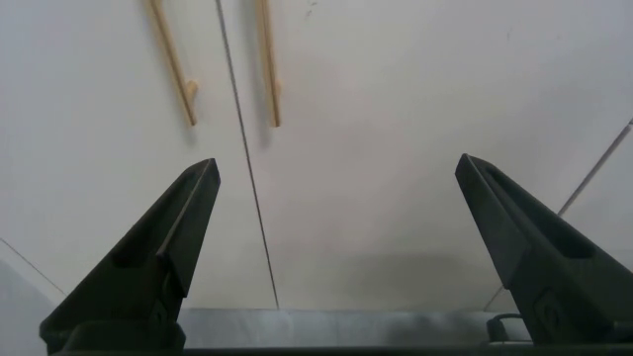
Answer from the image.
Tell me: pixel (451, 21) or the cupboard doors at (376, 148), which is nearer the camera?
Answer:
Pixel (451, 21).
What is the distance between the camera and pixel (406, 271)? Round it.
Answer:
I'd estimate 54 cm.
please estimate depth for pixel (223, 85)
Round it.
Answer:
It's 29 cm away.
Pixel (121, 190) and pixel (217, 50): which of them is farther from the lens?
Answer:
Pixel (121, 190) is further.
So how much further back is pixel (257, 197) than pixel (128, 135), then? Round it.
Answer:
7 cm more distance.
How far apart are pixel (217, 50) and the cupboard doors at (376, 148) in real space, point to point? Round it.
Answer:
~18 cm
